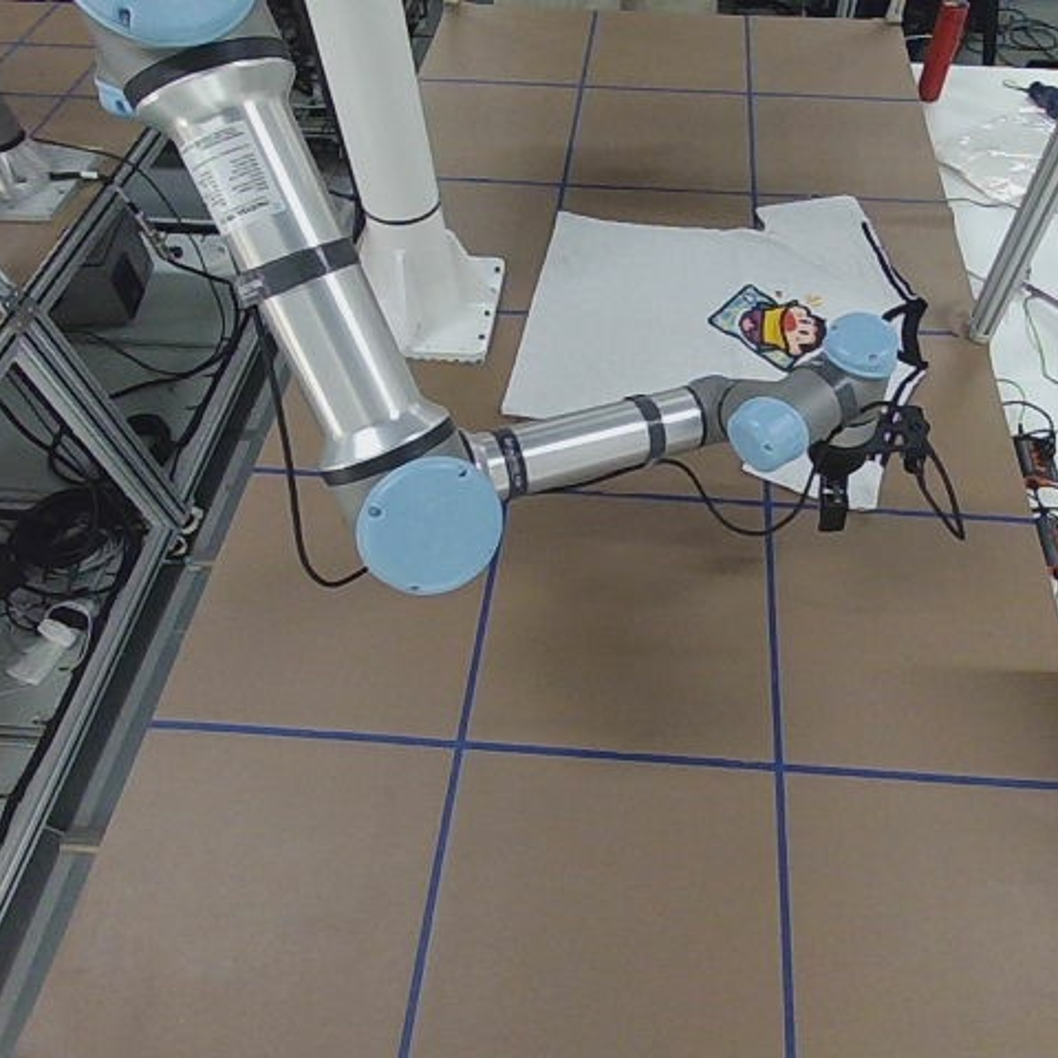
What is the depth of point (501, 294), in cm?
150.0
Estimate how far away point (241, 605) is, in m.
1.132
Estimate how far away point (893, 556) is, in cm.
118.5
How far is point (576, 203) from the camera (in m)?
1.680
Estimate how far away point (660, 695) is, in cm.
106.0
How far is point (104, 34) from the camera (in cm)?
52.8
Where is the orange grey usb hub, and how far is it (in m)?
(1037, 457), 1.379 m
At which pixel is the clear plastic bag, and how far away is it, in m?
(1001, 153), 1.971 m
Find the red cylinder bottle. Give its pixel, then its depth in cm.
(946, 36), 198.2 cm
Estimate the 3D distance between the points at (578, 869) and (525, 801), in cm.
10.1
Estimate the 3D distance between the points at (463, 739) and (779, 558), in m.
0.506
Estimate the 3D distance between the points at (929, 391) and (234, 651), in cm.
114.9
